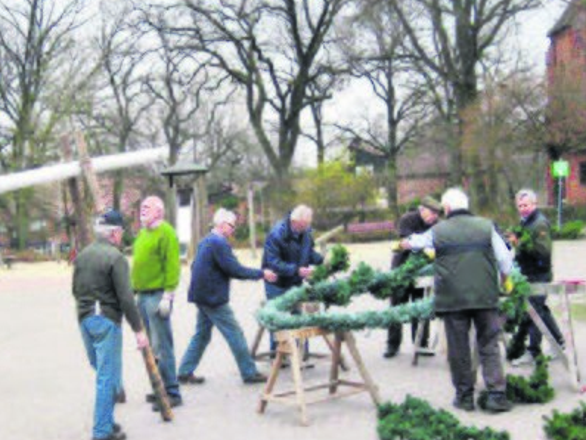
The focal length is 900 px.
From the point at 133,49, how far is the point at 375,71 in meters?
12.6

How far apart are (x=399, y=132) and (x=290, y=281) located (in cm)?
5065

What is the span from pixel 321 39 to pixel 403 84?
24.0ft

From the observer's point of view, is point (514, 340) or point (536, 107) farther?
point (536, 107)

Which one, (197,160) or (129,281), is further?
(197,160)

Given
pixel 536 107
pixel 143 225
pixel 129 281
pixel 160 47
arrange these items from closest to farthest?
pixel 129 281 → pixel 143 225 → pixel 536 107 → pixel 160 47

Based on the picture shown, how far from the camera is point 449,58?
128 ft

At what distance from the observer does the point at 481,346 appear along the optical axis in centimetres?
747

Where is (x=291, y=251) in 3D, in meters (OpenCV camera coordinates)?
(-0.02, 0.33, 9.44)

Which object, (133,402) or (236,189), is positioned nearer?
(133,402)

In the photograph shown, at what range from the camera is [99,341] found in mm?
6815

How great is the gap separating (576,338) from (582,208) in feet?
98.6

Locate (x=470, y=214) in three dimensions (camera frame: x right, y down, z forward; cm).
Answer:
(148, -4, 773)

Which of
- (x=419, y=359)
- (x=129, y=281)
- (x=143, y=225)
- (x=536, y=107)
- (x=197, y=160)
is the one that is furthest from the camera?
(x=197, y=160)

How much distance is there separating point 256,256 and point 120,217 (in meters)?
26.5

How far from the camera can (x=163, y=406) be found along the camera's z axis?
7.36 metres

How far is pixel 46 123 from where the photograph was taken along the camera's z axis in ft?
156

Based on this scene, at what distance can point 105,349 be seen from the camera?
677cm

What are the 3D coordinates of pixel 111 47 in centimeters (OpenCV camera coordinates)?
(-986, -934, 4883)

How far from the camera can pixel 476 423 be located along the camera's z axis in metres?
6.99

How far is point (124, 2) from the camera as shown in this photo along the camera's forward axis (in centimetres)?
4762

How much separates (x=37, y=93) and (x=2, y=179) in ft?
144

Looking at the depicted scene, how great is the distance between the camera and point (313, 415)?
7.49m
